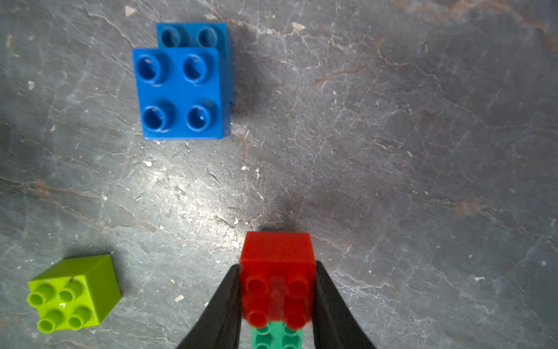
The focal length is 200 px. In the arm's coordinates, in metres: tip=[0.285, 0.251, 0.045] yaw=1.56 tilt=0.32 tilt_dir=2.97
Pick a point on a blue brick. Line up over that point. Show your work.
Blue brick: pixel (183, 76)
Where the gripper would land: (276, 281)
Offset right in the picture: about -0.036 m
Offset up in the picture: about 0.085 m
Picture right, in the arm's axes = (cos(yaw), sin(yaw)) = (cos(1.56), sin(1.56)) = (0.011, 1.000)
Picture up, in the arm's axes = (-sin(yaw), cos(yaw)) = (-1.000, 0.011)
Move = offset right * picture right + offset up * picture up = -0.036 * (0.011, 1.000) + 0.085 * (-1.000, 0.011) = (-0.085, -0.035) m
Target = tip + move = (0.285, 0.251) + (-0.085, -0.035) = (0.200, 0.216) m
Distance to move = sqrt((-0.085)^2 + (-0.035)^2) = 0.092 m
Already lined up (within 0.02 m)? 0.092 >= 0.02, so no
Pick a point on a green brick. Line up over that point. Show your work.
Green brick: pixel (74, 295)
Where the gripper would land: (276, 281)
Offset right in the picture: about -0.110 m
Offset up in the picture: about -0.016 m
Picture right, in the arm's axes = (cos(yaw), sin(yaw)) = (cos(1.56), sin(1.56)) = (0.011, 1.000)
Picture up, in the arm's axes = (-sin(yaw), cos(yaw)) = (-1.000, 0.011)
Move = offset right * picture right + offset up * picture up = -0.110 * (0.011, 1.000) + (-0.016) * (-1.000, 0.011) = (0.015, -0.110) m
Target = tip + move = (0.285, 0.251) + (0.015, -0.110) = (0.300, 0.141) m
Distance to move = sqrt(0.015^2 + (-0.110)^2) = 0.111 m
Already lined up (within 0.02 m)? 0.111 >= 0.02, so no
